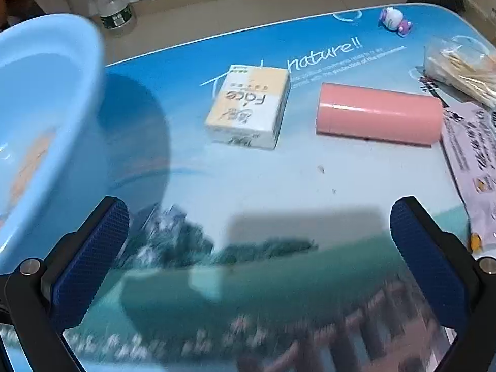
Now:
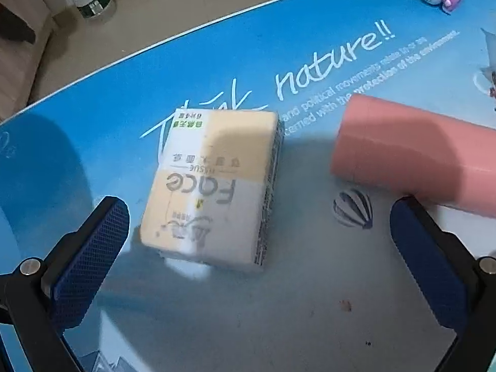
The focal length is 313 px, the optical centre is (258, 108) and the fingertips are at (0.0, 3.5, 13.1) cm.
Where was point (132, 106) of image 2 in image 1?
[193, 70]
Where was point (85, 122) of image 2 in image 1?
[154, 77]
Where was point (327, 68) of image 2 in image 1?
[318, 59]
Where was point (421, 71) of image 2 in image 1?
[375, 65]
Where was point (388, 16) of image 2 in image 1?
[361, 35]
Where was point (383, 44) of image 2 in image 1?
[355, 50]
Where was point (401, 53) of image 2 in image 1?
[364, 55]
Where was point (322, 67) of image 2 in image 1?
[315, 58]
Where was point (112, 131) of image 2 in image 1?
[176, 83]
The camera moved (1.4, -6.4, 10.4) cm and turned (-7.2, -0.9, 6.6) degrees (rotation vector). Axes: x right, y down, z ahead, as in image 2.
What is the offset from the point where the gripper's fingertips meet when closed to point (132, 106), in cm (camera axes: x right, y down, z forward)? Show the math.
In image 1: (193, 70)
Lens distortion: small
Corrected for the turn = (193, 70) rotated by (7.2, 0.9, -6.6) degrees = (190, 37)
Disparity in y = 37 - 106 = -69 px
Pixels from centre = 37 - 108 = -71 px
Depth = (focal length × move down - pixels from centre × move ahead) / disparity = (313 × (-6.4) - (-71) × 10.4) / (-69) = (-2003.2 - (-738.4)) / (-69) = -1264.8 / (-69) = 18.3 cm
Right of the camera ≈ -7.8 cm
Down from the camera ≈ -0.1 cm
Offset = (right, down, depth) - fingertips = (-7.8, -0.1, 18.3) - (0.0, 3.5, 13.1) = (-7.8, -3.6, 5.2) cm
Between the fingers? no
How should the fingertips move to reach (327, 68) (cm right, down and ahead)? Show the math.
In image 1: (318, 59)
Lens distortion: small
Corrected for the turn = (318, 59) rotated by (7.2, 0.9, -6.6) degrees = (316, 10)
Disparity in y = 10 - 68 = -58 px
Pixels from centre = 10 - 108 = -98 px
Depth = (focal length × move down - pixels from centre × move ahead) / disparity = (313 × (-6.4) - (-98) × 10.4) / (-58) = (-2003.2 - (-1019.2)) / (-58) = -984 / (-58) = 17.0 cm
Right of the camera = (x - centre x) × depth / focal length = (327 - 258) × 17.0 / 313 = 3.7 cm
Down from the camera = (y - centre y) × depth / focal length = (68 - 108) × 17.0 / 313 = -2.2 cm
Offset = (right, down, depth) - fingertips = (3.7, -2.2, 17.0) - (0.0, 3.5, 13.1) = (3.7, -5.7, 3.9) cm
Between the fingers? no
